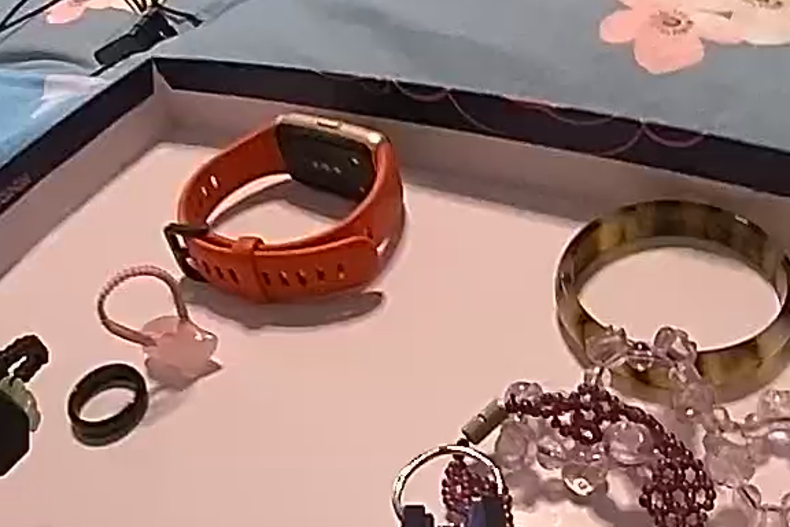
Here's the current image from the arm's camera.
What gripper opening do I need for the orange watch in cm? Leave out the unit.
6.7
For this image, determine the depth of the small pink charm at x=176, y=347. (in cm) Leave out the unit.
20.8
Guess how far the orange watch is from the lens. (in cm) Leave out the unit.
24.6
